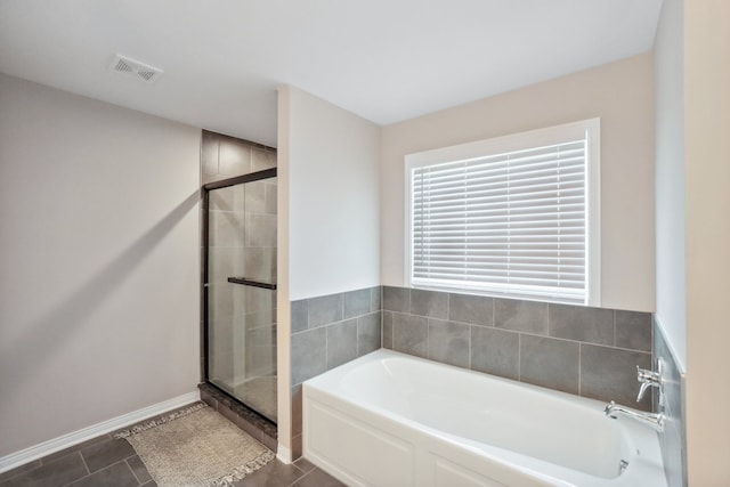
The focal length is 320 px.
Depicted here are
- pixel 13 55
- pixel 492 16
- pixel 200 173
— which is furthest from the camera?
pixel 200 173

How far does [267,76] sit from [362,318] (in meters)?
1.87

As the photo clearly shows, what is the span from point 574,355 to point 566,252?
0.63 m

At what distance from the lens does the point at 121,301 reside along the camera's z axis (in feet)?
8.09

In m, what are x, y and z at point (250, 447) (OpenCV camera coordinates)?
(-0.79, 1.41, 2.25)

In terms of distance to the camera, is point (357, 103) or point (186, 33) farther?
point (357, 103)

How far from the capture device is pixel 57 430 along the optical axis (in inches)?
85.9

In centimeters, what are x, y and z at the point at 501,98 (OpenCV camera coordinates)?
(95, -101, 226)

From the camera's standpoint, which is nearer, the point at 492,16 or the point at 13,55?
the point at 492,16

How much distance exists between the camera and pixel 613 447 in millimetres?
1657

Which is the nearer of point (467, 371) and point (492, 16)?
point (492, 16)

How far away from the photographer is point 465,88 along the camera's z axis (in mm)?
2186

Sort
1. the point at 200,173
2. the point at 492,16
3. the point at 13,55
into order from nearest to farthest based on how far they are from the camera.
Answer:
the point at 492,16 → the point at 13,55 → the point at 200,173

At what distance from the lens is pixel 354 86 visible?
7.07 ft

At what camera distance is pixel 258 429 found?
91.3 inches

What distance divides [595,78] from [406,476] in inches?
96.6

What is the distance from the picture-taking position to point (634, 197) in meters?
1.79

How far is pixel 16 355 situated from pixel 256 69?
231 cm

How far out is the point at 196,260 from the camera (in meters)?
2.92

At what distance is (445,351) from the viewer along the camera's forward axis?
250 cm

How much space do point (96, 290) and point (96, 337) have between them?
34cm

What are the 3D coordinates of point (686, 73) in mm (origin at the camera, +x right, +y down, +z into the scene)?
(966, -512, 978)

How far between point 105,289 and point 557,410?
10.3 ft
